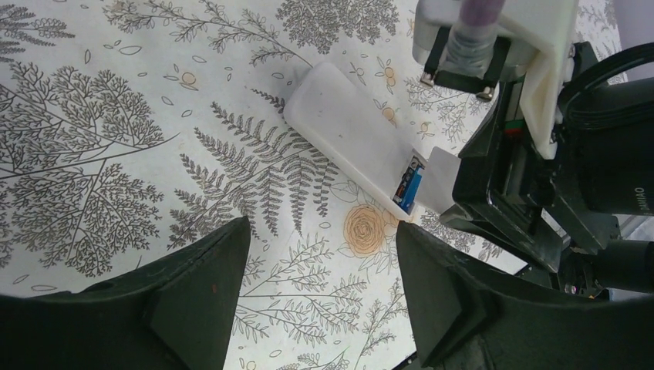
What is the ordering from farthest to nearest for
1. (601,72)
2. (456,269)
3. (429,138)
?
(429,138) → (601,72) → (456,269)

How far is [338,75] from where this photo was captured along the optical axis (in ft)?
0.763

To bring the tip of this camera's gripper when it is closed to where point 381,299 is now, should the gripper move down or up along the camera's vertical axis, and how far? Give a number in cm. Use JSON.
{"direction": "down", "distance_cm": 6.9}

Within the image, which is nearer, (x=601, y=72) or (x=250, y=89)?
(x=601, y=72)

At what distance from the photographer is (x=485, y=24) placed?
0.091 metres

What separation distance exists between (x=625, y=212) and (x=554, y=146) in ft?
0.150

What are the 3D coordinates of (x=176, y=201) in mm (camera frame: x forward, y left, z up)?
(188, 87, -7)

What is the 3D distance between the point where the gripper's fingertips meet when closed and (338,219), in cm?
9.6

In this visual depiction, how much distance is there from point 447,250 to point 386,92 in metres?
0.202

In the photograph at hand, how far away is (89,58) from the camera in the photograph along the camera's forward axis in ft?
0.563

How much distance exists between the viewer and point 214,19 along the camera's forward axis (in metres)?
0.207

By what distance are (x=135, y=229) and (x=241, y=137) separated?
0.263ft

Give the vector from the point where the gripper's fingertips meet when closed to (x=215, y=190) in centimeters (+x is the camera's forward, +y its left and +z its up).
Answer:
(5.1, 6.6, 1.7)

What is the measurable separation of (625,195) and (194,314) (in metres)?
0.160

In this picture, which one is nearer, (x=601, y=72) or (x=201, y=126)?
(x=601, y=72)

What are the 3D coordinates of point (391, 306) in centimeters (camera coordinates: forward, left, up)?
(26.5, -5.0, -9.5)

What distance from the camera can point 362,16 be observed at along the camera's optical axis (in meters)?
0.271

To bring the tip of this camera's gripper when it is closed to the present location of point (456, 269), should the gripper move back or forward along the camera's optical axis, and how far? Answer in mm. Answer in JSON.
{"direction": "back", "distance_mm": 61}

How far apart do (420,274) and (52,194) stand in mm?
174

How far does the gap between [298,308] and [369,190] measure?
98 millimetres

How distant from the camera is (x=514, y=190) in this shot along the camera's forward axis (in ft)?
0.419

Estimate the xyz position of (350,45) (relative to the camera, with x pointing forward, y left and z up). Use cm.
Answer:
(26.2, -1.7, 11.4)

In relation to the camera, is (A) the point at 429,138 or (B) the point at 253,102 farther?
(A) the point at 429,138

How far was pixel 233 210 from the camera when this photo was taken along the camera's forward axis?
205 mm

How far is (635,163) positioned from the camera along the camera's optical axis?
12.1 centimetres

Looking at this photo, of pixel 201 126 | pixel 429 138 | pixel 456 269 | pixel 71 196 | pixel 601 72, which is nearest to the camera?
pixel 456 269

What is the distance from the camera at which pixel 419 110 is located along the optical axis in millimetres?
298
